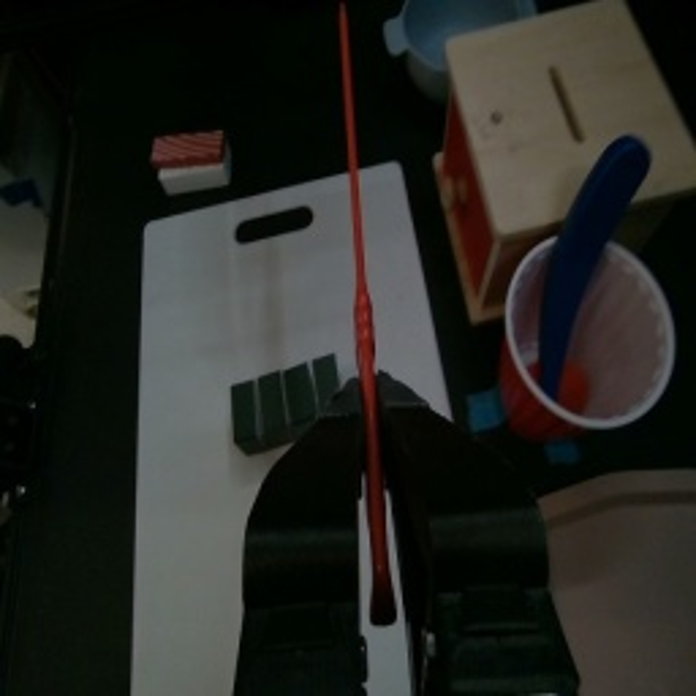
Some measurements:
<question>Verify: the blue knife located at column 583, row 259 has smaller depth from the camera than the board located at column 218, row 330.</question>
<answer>Yes</answer>
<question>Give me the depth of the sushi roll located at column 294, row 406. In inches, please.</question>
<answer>13.1</answer>
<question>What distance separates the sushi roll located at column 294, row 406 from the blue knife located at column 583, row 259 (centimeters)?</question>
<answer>21.7</answer>
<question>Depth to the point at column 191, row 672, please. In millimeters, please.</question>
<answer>318</answer>
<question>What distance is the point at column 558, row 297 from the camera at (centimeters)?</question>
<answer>28.8</answer>
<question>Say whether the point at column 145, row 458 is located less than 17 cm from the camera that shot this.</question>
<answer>No</answer>
